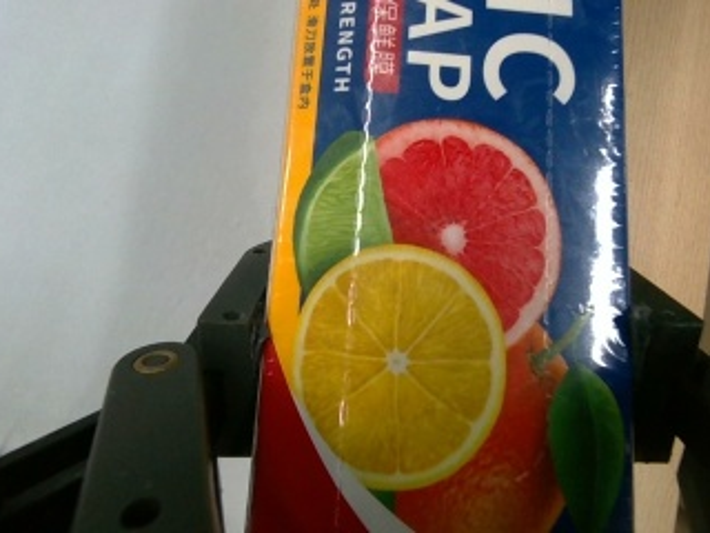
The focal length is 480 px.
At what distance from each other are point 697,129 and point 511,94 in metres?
0.176

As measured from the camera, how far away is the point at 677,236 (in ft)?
0.636

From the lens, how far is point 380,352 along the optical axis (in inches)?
2.83

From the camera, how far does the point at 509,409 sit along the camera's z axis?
2.73 inches

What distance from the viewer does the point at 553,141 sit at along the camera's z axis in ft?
0.252

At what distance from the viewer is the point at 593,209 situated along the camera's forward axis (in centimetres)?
7.4

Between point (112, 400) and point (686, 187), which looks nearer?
point (112, 400)

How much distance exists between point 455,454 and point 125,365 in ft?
0.162

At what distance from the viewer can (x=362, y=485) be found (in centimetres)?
6.9

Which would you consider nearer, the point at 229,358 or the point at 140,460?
the point at 140,460

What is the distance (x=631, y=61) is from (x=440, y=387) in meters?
0.203

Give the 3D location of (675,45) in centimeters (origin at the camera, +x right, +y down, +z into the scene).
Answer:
(14.3, -9.8, 20.6)

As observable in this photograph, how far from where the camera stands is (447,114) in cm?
7.9

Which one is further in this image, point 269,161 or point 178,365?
point 269,161

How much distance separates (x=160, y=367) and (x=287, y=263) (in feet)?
0.078

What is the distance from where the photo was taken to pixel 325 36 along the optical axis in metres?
0.083

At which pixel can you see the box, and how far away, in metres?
(427, 334), 0.072 metres

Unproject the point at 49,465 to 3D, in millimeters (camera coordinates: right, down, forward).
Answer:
(-41, 27, 67)
